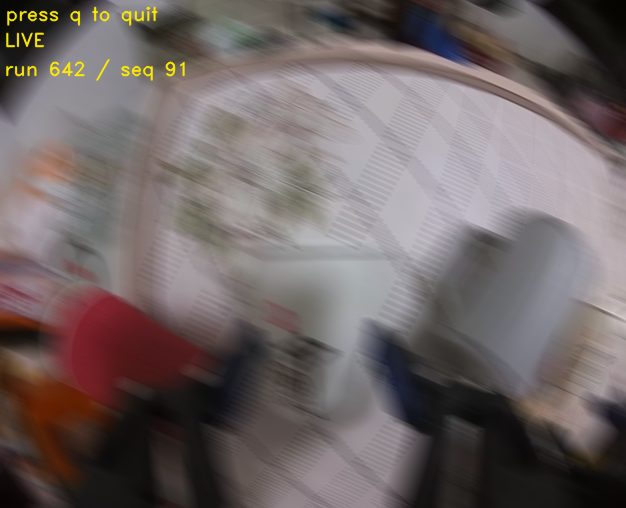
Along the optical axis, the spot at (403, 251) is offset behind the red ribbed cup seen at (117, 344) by 59 millimeters.
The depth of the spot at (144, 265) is 164 millimeters.
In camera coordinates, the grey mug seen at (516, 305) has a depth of 87 millimeters.
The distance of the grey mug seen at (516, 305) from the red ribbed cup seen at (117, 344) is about 217 millimeters.
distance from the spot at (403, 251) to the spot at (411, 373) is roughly 100 millimeters
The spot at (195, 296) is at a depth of 161 millimeters.
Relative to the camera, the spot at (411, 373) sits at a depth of 75 millimeters.
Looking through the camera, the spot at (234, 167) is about 168 millimeters away.
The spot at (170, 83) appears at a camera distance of 184 millimeters.
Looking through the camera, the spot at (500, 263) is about 109 millimeters away.
